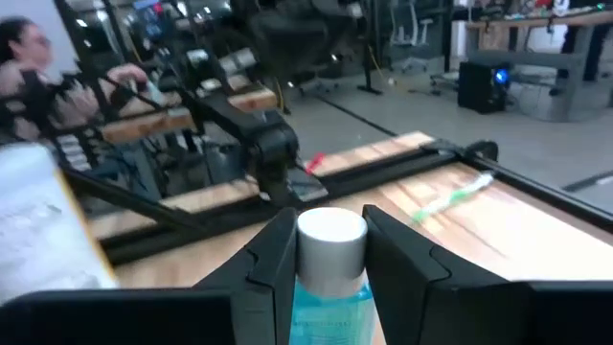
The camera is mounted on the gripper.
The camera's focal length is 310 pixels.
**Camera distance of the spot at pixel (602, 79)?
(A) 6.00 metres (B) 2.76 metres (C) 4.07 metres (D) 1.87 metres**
(B)

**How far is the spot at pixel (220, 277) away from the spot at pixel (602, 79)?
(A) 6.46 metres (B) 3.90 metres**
(B)

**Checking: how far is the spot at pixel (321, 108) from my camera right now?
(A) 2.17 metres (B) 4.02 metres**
(B)

